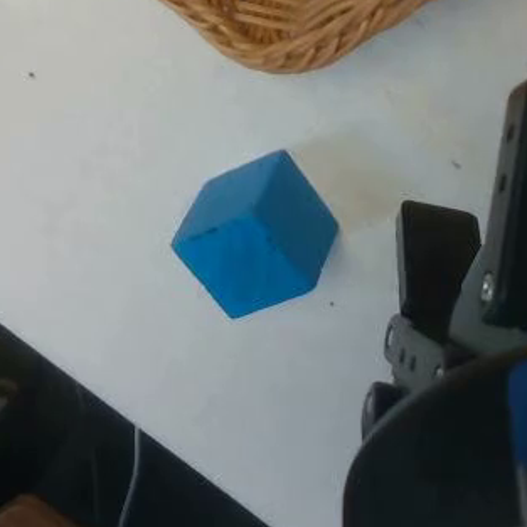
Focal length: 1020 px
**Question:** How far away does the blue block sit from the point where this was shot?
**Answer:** about 0.442 meters

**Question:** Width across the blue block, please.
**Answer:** about 0.068 meters

